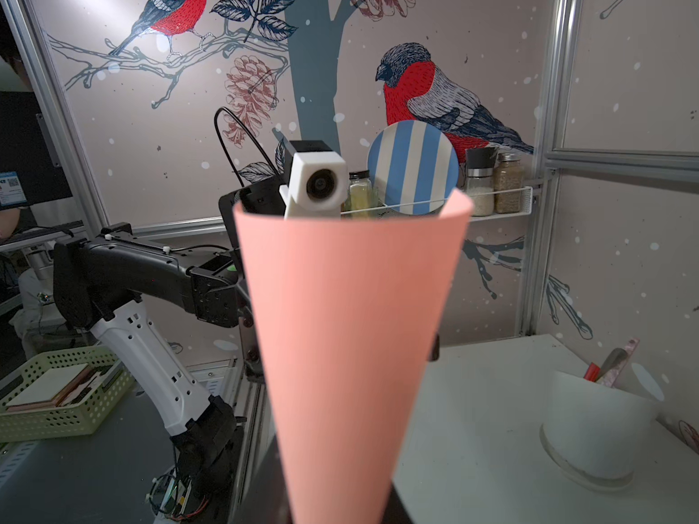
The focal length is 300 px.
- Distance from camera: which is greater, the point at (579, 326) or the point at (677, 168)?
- The more distant is the point at (579, 326).
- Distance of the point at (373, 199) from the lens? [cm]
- Approximately 63.0 cm.
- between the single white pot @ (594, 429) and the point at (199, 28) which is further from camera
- The point at (199, 28) is further away.
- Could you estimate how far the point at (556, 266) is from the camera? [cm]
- The camera is 78.9 cm from the point at (556, 266).
